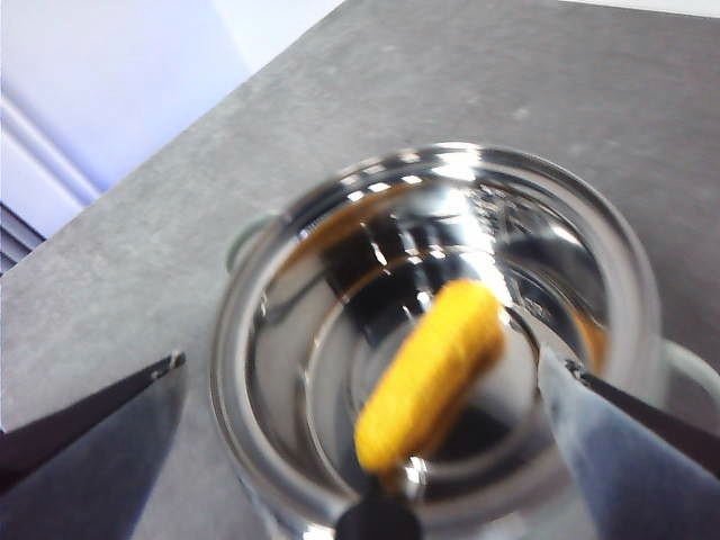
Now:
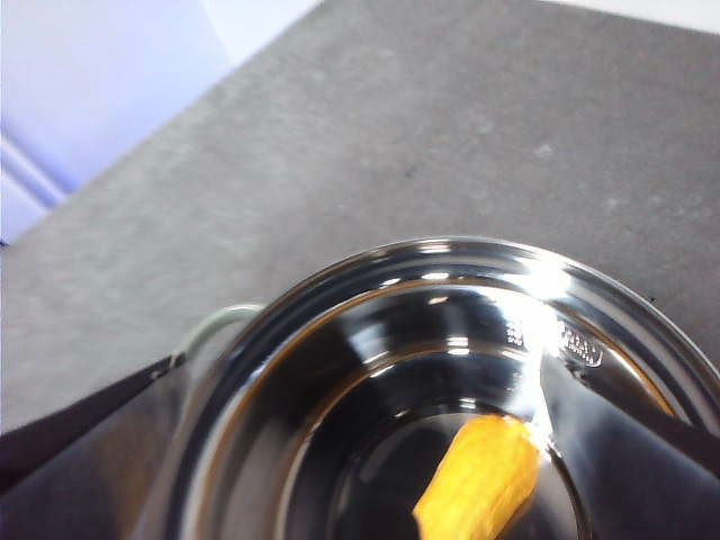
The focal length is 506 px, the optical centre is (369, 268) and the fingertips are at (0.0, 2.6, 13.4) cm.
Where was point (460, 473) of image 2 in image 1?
[440, 315]
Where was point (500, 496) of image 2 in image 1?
[470, 330]
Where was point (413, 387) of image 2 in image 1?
[410, 281]
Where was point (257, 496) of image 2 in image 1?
[298, 345]
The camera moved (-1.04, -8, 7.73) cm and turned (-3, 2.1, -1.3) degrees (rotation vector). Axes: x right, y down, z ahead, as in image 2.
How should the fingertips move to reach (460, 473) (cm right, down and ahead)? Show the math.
In image 1: (440, 315)
Lens distortion: small
With the camera's turn undone = (440, 315) rotated by (3, -2.1, 1.3) degrees = (420, 290)
Disparity in y = 290 - 473 = -183 px
Pixels from centre = 290 - 268 = 22 px
Depth = (focal length * move down - pixels from centre * move ahead) / disparity = (506 * (-8) - 22 * 7.73) / (-183) = (-4048 - 170.06) / (-183) = -4218.06 / (-183) = 23.0 cm
Right of the camera = (x - centre x) * depth / focal length = (460 - 369) * 23.0 / 506 = 4.1 cm
Down from the camera = (y - centre y) * depth / focal length = (473 - 268) * 23.0 / 506 = 9.3 cm
From the fingertips = (right, down, depth) - fingertips = (4.1, 9.3, 23.0) - (0.0, 2.6, 13.4) = (4.1, 6.7, 9.6) cm
Between the fingers? no
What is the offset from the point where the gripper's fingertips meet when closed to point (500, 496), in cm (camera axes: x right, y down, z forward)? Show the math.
In image 1: (470, 330)
Lens distortion: small
With the camera's turn undone = (470, 330) rotated by (3, -2.1, 1.3) degrees = (449, 305)
Disparity in y = 305 - 496 = -191 px
Pixels from centre = 305 - 268 = 37 px
Depth = (focal length * move down - pixels from centre * move ahead) / disparity = (506 * (-8) - 37 * 7.73) / (-191) = (-4048 - 286.01) / (-191) = -4334.01 / (-191) = 22.7 cm
Right of the camera = (x - centre x) * depth / focal length = (500 - 369) * 22.7 / 506 = 5.9 cm
Down from the camera = (y - centre y) * depth / focal length = (496 - 268) * 22.7 / 506 = 10.2 cm
From the fingertips = (right, down, depth) - fingertips = (5.9, 10.2, 22.7) - (0.0, 2.6, 13.4) = (5.9, 7.6, 9.3) cm
Between the fingers? no
